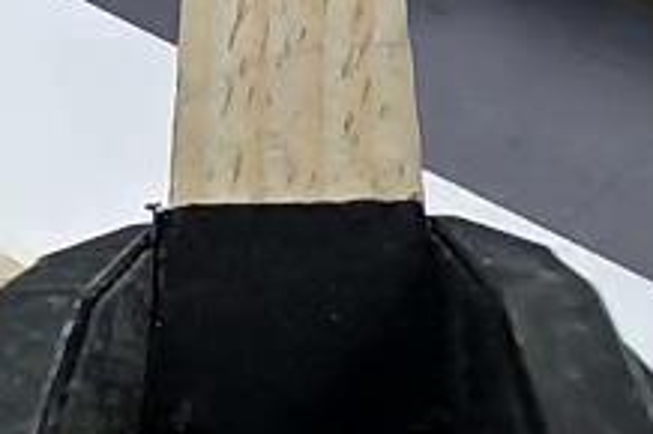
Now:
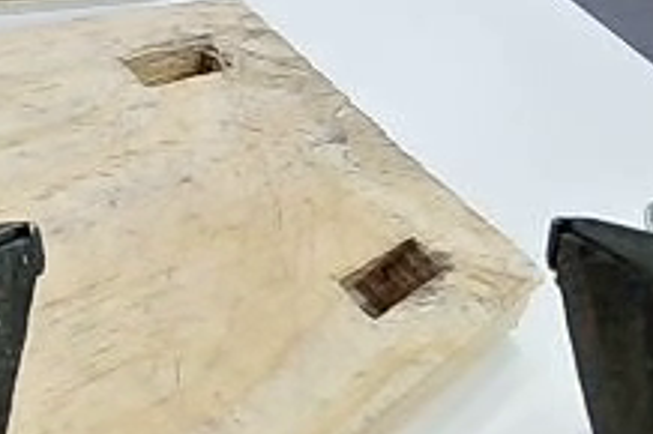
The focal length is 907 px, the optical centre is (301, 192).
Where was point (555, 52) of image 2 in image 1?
hidden
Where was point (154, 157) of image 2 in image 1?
out of view
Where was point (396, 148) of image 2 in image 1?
hidden
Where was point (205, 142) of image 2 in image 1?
out of view
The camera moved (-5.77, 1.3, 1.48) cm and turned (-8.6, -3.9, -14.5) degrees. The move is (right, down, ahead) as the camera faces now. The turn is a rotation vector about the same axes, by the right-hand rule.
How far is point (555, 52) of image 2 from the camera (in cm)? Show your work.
In image 1: hidden, so can't triangulate
Depth ≈ 43.9 cm
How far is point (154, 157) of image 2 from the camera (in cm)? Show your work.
In image 1: out of view, so can't triangulate
Depth ≈ 22.2 cm
